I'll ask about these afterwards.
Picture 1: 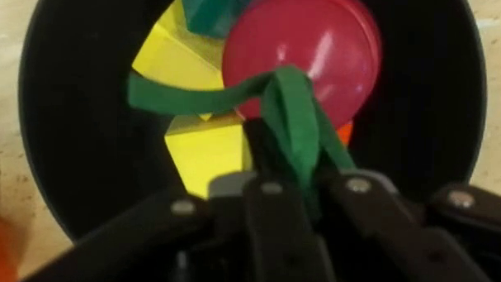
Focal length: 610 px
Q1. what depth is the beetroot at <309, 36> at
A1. 213 millimetres

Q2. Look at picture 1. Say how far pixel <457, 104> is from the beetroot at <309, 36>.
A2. 66 millimetres

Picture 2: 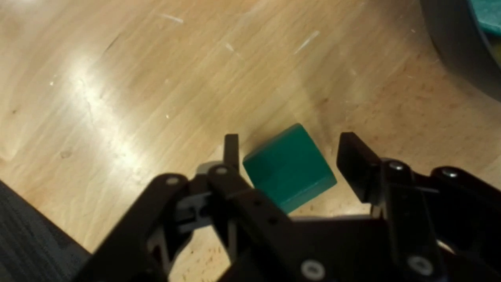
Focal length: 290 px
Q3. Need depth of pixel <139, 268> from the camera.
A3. 73 millimetres

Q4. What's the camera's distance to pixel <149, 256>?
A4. 78 millimetres

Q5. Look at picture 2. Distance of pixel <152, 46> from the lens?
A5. 191 millimetres

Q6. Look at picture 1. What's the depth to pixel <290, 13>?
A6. 214 millimetres

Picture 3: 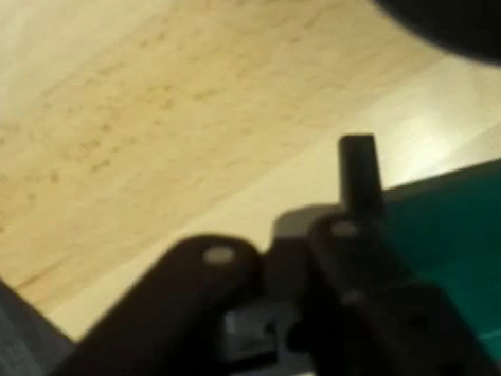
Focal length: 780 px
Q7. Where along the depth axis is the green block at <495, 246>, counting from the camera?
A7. 142 millimetres

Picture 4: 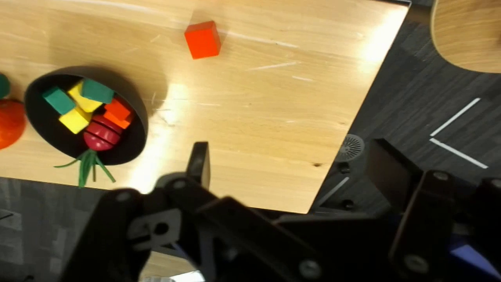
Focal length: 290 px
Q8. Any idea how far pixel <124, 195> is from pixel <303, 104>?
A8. 384 millimetres

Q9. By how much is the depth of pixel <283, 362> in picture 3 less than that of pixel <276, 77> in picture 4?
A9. 311 millimetres

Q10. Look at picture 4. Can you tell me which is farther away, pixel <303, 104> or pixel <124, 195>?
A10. pixel <303, 104>

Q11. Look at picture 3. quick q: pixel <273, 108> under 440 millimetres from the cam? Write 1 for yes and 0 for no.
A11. 1

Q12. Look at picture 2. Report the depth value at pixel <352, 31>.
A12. 182 millimetres

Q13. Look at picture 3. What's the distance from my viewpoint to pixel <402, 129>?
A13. 353 millimetres

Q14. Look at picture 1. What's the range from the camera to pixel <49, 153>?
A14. 243 millimetres

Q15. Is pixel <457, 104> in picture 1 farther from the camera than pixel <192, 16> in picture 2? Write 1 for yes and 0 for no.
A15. 1

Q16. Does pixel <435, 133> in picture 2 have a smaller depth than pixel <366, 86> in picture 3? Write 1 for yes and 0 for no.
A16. 1

